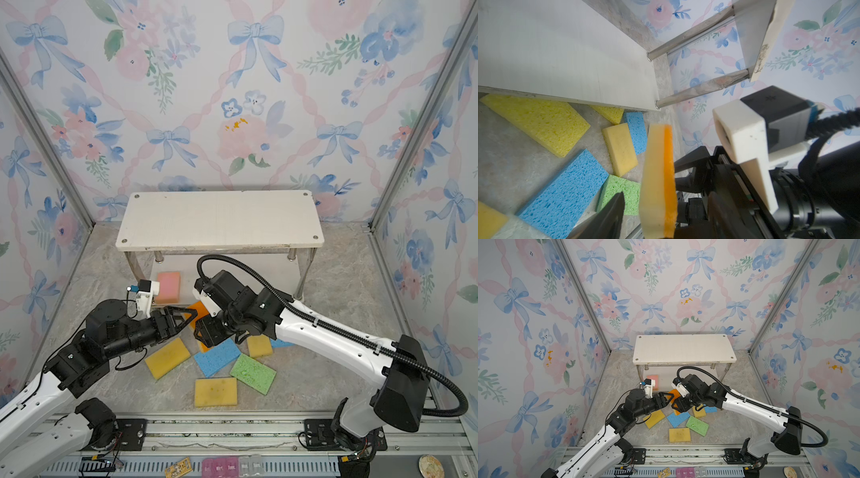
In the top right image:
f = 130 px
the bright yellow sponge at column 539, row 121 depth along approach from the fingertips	126 millimeters
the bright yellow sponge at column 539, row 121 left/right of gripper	left
